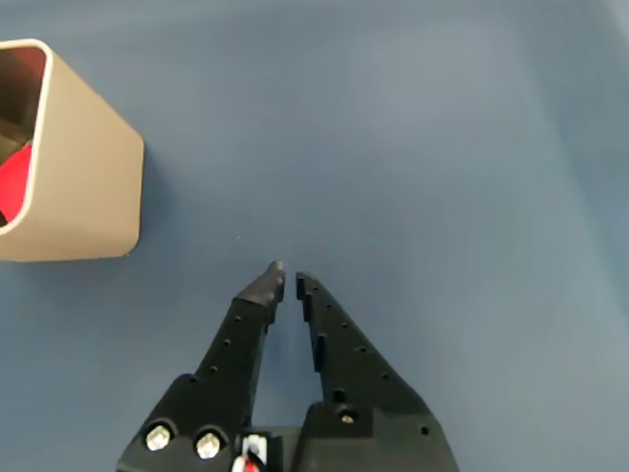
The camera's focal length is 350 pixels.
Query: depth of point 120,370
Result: 0.175 meters.
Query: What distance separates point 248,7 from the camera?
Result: 0.206 meters.
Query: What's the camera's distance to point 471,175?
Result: 0.193 meters.
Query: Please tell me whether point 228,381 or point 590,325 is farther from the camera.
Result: Point 590,325.
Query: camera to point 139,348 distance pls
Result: 0.177 meters.
